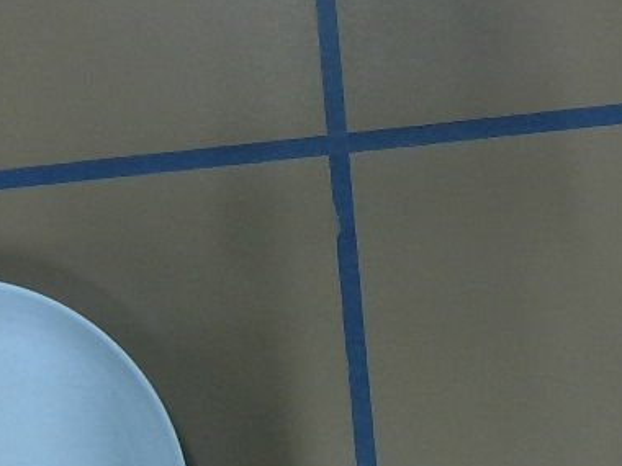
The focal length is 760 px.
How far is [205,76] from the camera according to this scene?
0.39 metres

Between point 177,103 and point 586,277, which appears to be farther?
point 177,103

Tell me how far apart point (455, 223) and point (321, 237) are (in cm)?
6.7

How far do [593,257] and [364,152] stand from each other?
0.405 feet

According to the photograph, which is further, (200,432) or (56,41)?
(56,41)

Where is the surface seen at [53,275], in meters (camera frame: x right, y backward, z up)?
(-0.130, -0.391, -0.022)

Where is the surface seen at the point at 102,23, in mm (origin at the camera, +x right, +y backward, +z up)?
(-106, -401, 106)

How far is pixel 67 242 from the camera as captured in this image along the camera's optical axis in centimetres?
39.2

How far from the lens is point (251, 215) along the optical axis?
15.02 inches

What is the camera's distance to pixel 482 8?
38.0 centimetres

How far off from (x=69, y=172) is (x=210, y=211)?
75 mm

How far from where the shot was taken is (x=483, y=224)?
0.37 m

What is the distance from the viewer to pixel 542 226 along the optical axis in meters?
0.36

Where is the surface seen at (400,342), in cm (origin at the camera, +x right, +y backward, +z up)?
(4.4, -36.7, -5.4)

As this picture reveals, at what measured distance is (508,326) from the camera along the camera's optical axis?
36.2cm

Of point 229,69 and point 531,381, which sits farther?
point 229,69

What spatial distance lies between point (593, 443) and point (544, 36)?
0.20 m

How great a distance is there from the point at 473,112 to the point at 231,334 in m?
0.16

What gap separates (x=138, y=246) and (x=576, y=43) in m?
0.24

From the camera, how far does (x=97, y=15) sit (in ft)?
1.32

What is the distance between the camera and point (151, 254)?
0.39 metres
